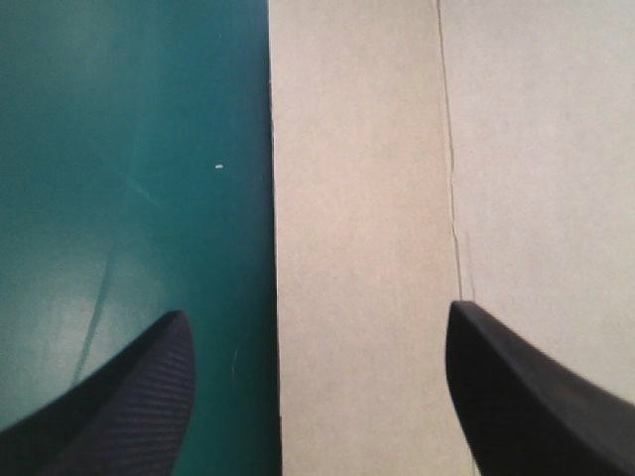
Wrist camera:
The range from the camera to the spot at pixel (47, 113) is 26.7cm.
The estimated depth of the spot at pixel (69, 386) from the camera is 24.7cm.
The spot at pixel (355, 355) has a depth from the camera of 25.5cm.
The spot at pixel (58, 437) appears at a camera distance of 6.9cm.
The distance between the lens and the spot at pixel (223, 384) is 25.1cm.
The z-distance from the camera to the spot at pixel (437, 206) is 26.8cm.
